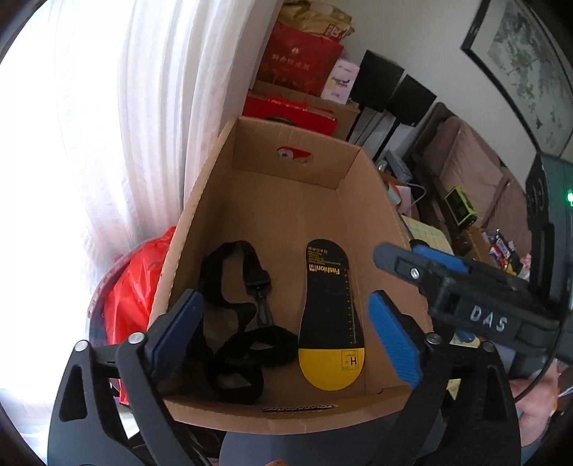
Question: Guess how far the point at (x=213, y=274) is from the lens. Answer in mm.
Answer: 252 millimetres.

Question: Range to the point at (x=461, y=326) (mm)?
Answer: 70 millimetres.

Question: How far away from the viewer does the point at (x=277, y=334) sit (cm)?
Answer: 22.9 centimetres.

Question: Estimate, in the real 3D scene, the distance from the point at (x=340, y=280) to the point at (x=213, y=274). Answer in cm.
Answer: 17.4 centimetres.

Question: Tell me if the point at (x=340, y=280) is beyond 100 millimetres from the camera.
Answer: Yes.

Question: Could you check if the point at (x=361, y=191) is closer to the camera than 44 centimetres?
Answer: Yes.

